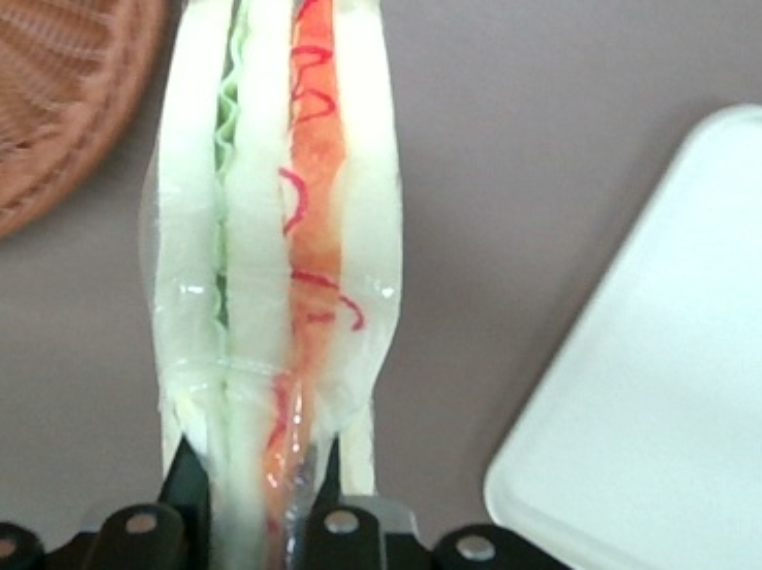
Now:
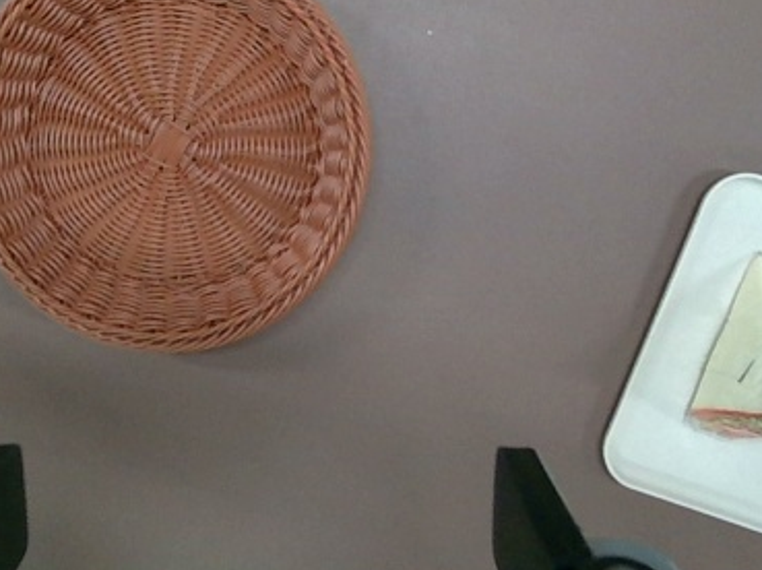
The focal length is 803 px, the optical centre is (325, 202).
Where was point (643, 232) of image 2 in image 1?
[590, 179]
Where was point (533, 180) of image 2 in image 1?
[434, 80]
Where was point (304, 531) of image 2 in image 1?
[69, 522]
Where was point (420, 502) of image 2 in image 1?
hidden
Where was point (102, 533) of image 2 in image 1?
out of view
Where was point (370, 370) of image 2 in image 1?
hidden
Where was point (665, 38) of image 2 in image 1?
out of view
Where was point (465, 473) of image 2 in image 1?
hidden
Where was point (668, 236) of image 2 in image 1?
[627, 190]
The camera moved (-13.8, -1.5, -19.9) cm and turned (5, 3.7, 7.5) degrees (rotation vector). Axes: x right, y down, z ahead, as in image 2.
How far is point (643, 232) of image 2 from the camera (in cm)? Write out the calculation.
Same point in image 1: (590, 179)
Lens distortion: small
With the camera's turn undone = (590, 179) rotated by (-5, -3.7, -7.5) degrees = (533, 218)
Disparity in x = 533 - 643 = -110 px
Pixels from centre = 533 - 325 = 208 px
Depth = (focal length * move right - pixels from centre * move ahead) / disparity = (803 * (-13.8) - 208 * (-19.9)) / (-110) = (-11081.4 - (-4139.2)) / (-110) = -6942.2 / (-110) = 63.1 cm
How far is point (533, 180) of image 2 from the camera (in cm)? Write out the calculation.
Same point in image 1: (434, 80)
Lens distortion: small
With the camera's turn undone = (434, 80) rotated by (-5, -3.7, -7.5) degrees = (369, 142)
Disparity in x = 369 - 533 = -164 px
Pixels from centre = 369 - 325 = 44 px
Depth = (focal length * move right - pixels from centre * move ahead) / disparity = (803 * (-13.8) - 44 * (-19.9)) / (-164) = (-11081.4 - (-875.6)) / (-164) = -10205.8 / (-164) = 62.2 cm
